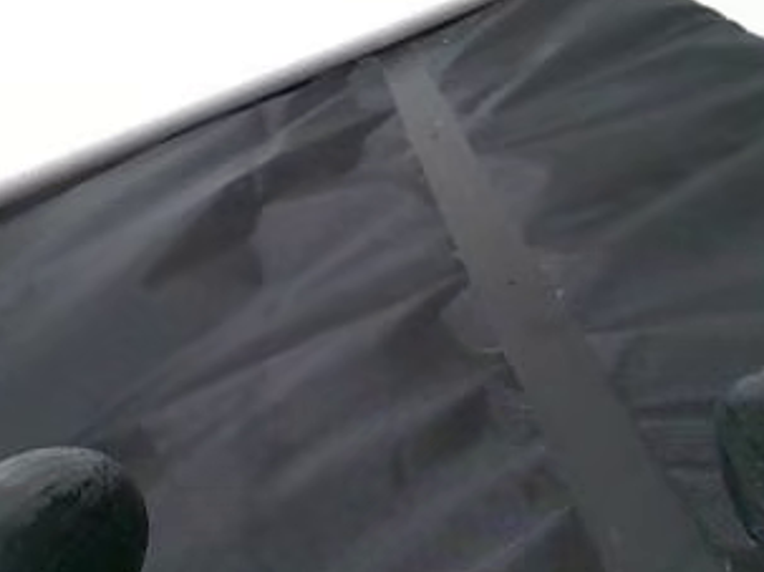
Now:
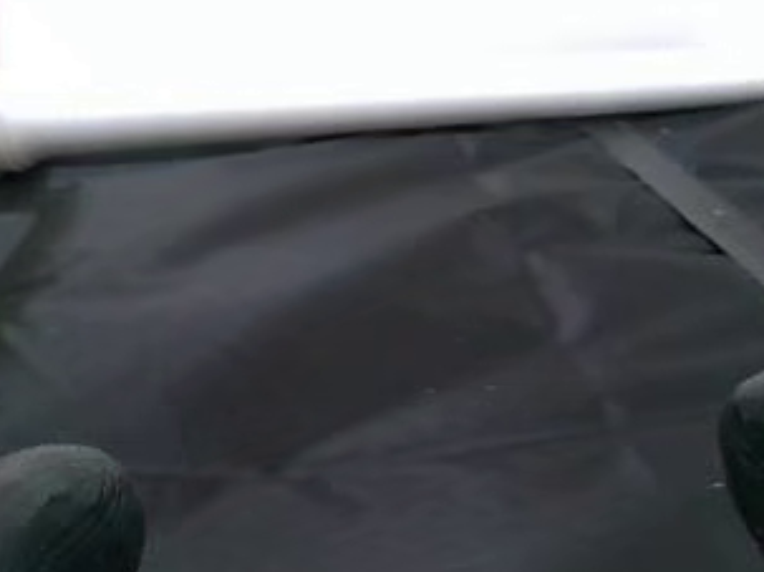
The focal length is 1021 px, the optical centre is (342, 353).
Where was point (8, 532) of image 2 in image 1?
on the gripper
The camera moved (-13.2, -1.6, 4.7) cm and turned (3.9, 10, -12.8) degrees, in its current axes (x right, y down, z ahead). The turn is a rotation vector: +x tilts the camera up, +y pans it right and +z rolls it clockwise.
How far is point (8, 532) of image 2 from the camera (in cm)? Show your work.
Match in image 1: it moves with the camera, so can't triangulate
Estimated depth ≈ 7.9 cm
